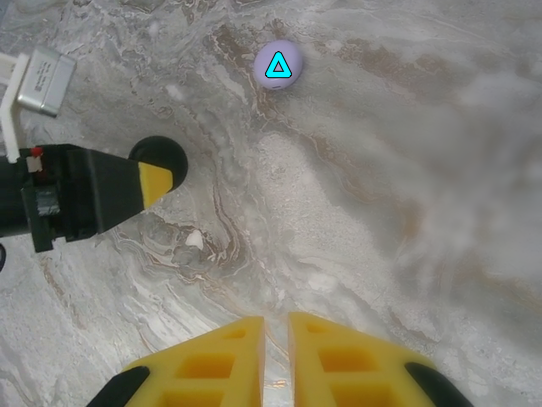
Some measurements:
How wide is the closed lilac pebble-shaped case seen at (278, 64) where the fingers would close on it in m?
0.050 m

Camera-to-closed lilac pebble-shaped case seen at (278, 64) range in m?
0.318 m

